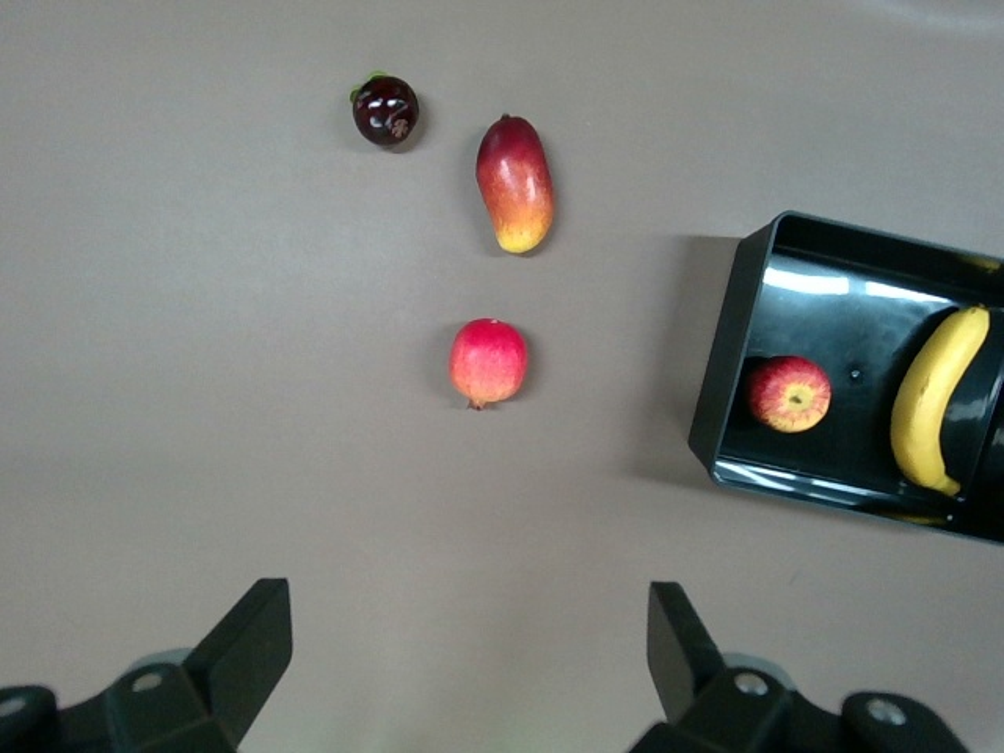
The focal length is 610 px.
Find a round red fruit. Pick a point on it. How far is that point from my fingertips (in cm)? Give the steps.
Where the fingertips would meet: pixel (468, 613), depth: about 16.4 cm
Round red fruit: pixel (490, 361), depth: about 55.1 cm
Ahead = object depth - fingertip depth = 55.1 - 16.4 = 38.7 cm
Right of the fingertips: about -0.5 cm
Down from the fingertips: about -8.2 cm
Total distance = sqrt(ahead^2 + right^2 + down^2) = sqrt(38.7^2 + (-0.5)^2 + (-8.2)^2) = 39.6 cm
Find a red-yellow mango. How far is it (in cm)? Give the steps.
Position in the image: (515, 182)
Opposite edges: (497, 120), (534, 249)
Size in pixels = sqrt((534 - 497)^2 + (249 - 120)^2) = 134 px
Physical size: about 11.9 cm
Distance = focal length * physical size / size in pixels = 610 * 11.9 / 134 = 54.2 cm
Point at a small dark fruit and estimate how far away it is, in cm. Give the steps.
Position in the image: (385, 112)
Opposite edges: (361, 86), (409, 133)
Size in pixels = sqrt((409 - 361)^2 + (133 - 86)^2) = 67 px
Physical size: about 5.7 cm
Distance = focal length * physical size / size in pixels = 610 * 5.7 / 67 = 51.9 cm
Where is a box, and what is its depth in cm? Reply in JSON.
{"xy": [725, 353], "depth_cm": 56.2}
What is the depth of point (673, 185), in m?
0.598
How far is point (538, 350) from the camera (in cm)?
61.8
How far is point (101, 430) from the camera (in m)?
0.628
